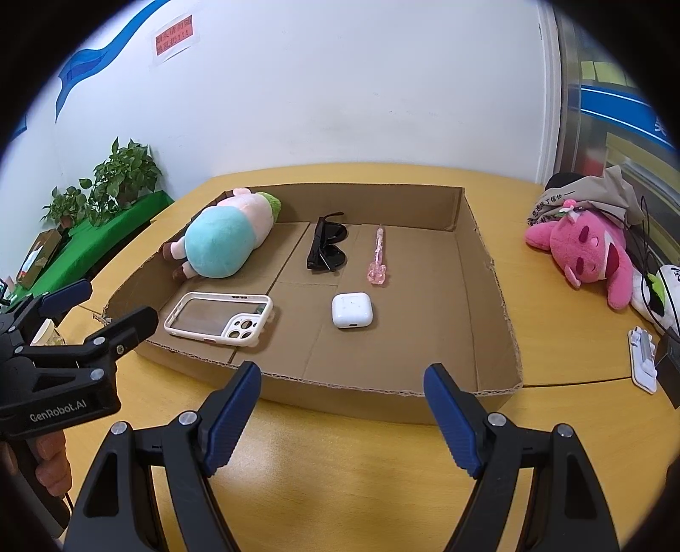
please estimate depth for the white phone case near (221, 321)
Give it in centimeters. 29.8
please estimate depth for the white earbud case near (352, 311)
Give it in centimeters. 26.9
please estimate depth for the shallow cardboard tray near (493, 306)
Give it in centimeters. 20.3
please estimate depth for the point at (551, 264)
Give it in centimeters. 34.0
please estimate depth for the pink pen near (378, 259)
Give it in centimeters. 34.5
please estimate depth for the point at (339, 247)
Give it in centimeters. 39.4
